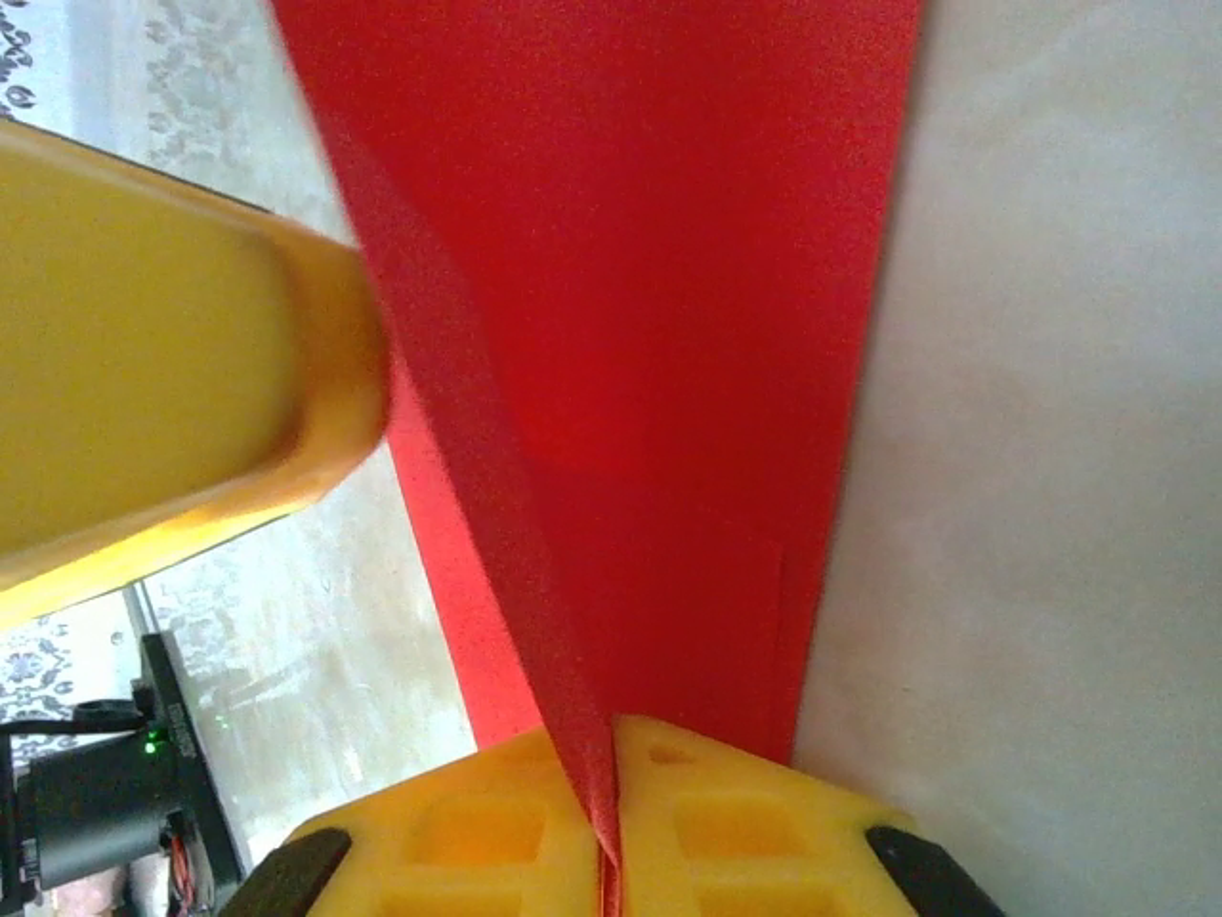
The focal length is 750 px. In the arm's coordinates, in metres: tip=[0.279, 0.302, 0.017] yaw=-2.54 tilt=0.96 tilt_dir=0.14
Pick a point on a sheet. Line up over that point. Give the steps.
Sheet: pixel (650, 325)
Where the gripper would land: (664, 733)
Gap right in the picture ~ 0.006 m
Gap up in the picture ~ 0.052 m
Picture right, in the arm's axes = (cos(yaw), sin(yaw)) = (cos(-2.54), sin(-2.54)) = (-0.824, -0.566)
Picture up, in the arm's axes = (-sin(yaw), cos(yaw)) = (0.566, -0.824)
Move = gap right * picture right + gap up * picture up = 0.006 * (-0.824, -0.566) + 0.052 * (0.566, -0.824) = (0.024, -0.046) m
Goal = tip + move = (0.279, 0.302) + (0.024, -0.046) = (0.303, 0.256) m
Distance to move = sqrt(0.024**2 + (-0.046)**2) = 0.052 m
Lined up to begin with (within 0.02 m)? 0.052 >= 0.02, so no
